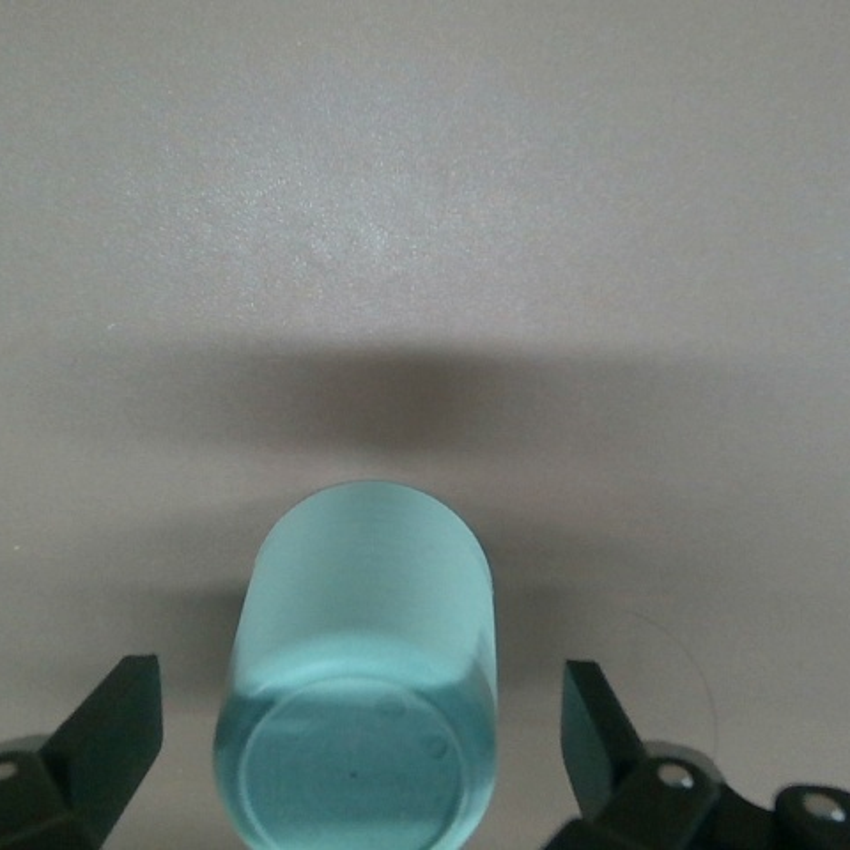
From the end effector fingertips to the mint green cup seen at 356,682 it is 40 millimeters.
